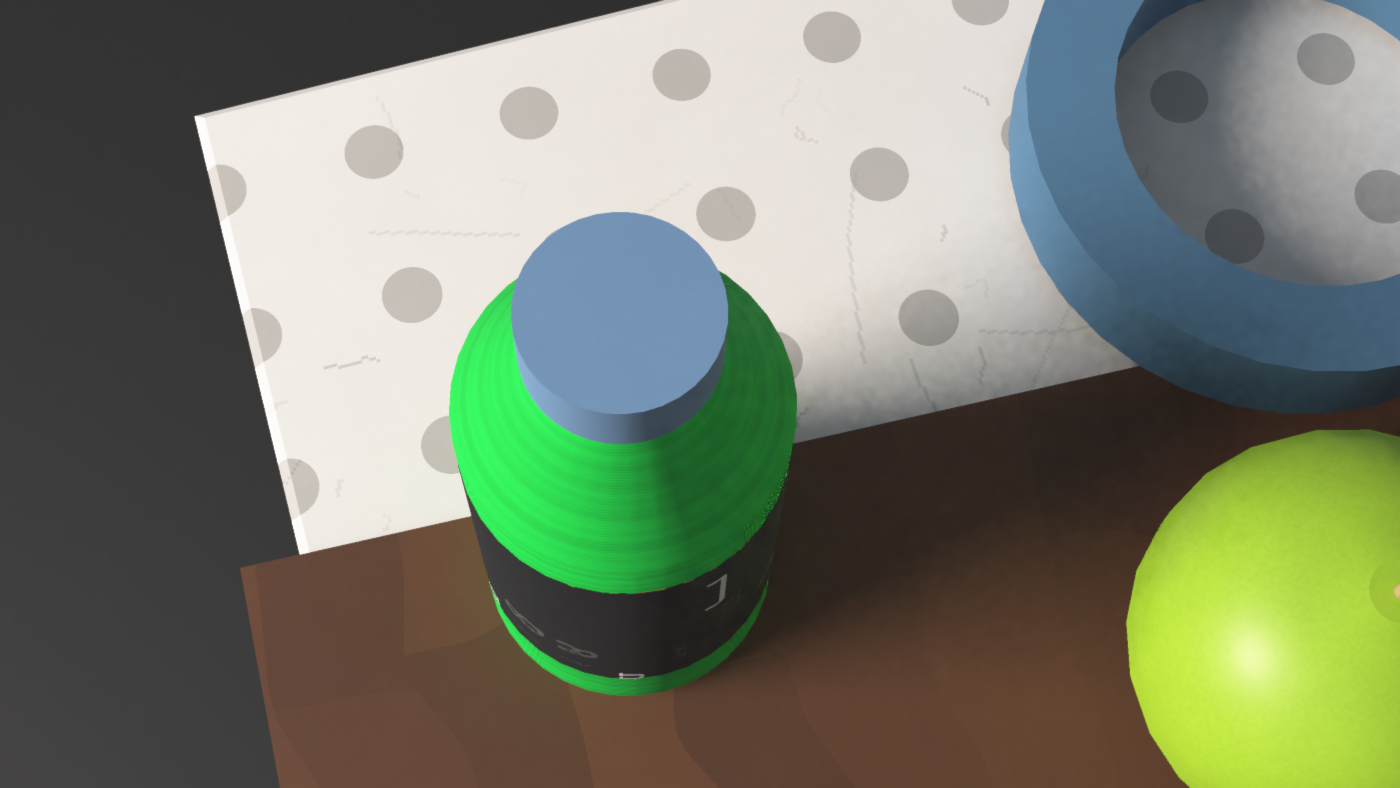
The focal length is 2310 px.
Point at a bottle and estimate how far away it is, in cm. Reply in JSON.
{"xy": [624, 454], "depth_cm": 33.0}
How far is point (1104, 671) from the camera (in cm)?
43.2
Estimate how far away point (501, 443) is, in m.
0.341
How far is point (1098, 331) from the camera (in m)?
0.454
